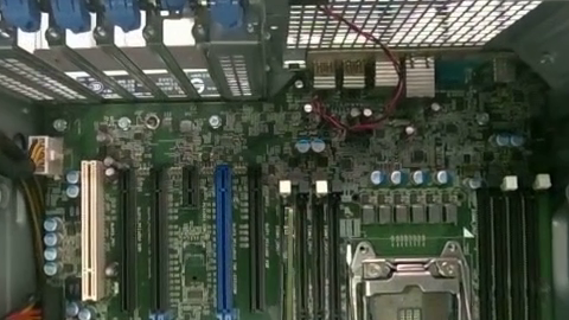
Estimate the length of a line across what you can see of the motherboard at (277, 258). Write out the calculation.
Real size ≈ 31.6 cm
Edge pixels: (45, 265), (547, 250)
Apparent size = √((547 − 45)² + (265 − 250)²) = 502 px
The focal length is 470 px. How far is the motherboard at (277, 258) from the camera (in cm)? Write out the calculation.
Distance from the camera = focal length × real size ÷ apparent size = 470 × 31.6 ÷ 502 = 29.6 cm
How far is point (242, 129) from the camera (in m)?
0.300
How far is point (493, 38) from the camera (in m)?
0.250
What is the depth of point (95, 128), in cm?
30.1
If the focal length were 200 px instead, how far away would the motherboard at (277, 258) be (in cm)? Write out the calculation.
Distance from the camera = focal length × real size ÷ apparent size = 200 × 31.6 ÷ 502 = 12.6 cm
